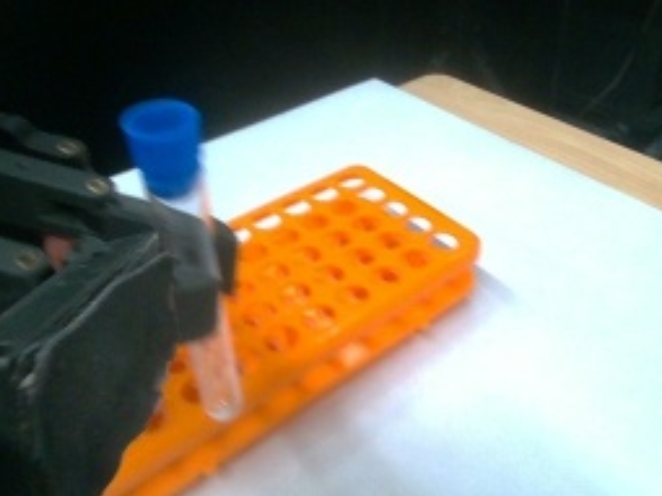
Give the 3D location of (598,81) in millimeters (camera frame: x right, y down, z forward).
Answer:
(708, -440, 1424)

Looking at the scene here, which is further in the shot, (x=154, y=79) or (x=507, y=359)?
(x=154, y=79)

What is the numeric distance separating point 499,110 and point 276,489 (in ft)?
1.497

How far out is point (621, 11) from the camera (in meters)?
1.295

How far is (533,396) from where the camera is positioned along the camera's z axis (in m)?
0.300

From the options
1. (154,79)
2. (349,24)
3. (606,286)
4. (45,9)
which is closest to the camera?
(606,286)

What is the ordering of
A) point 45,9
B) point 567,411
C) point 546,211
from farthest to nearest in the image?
point 45,9 → point 546,211 → point 567,411

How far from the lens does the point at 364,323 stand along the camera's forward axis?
0.966ft

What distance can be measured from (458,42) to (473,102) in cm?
105.1

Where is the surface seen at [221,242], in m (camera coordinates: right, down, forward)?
(-0.029, -0.002, 0.157)

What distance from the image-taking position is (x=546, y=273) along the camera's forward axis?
1.211 ft

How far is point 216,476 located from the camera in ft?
0.940

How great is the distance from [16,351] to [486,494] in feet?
0.821

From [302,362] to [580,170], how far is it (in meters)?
0.341

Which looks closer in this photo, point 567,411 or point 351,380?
point 567,411

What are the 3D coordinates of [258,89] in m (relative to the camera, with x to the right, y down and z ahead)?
(-0.160, -0.355, 1.262)

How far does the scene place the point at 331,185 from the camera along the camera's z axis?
1.273ft

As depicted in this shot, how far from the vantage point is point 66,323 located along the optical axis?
6.6cm

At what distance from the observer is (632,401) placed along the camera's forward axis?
290 millimetres

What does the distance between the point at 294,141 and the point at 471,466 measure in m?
0.353

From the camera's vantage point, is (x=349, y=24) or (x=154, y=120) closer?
(x=154, y=120)

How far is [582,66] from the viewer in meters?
1.423

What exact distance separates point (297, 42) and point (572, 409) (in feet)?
3.792
